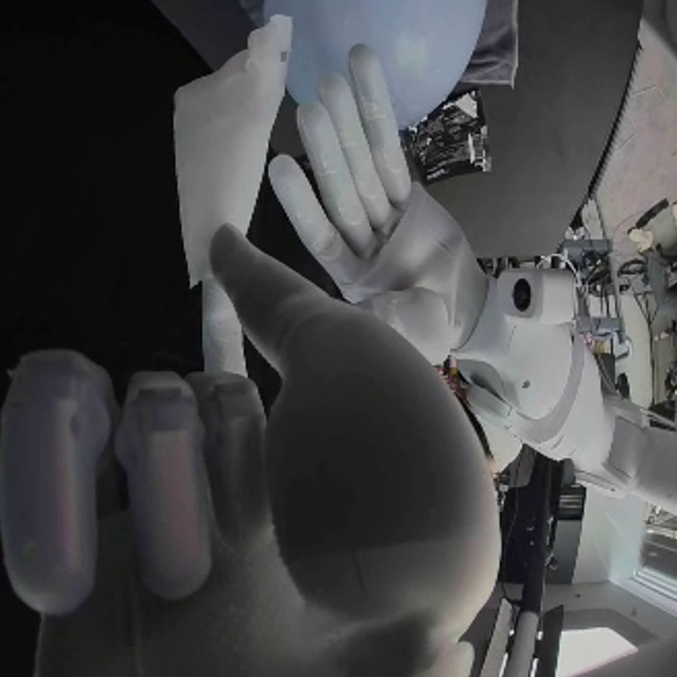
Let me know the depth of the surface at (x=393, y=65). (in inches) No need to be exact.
7
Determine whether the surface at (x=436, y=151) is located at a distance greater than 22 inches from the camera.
Nope
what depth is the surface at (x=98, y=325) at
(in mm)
356
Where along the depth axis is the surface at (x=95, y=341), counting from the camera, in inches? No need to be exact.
14
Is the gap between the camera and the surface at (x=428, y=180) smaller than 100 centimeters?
Yep
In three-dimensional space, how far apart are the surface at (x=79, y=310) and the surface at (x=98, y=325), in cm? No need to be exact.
4
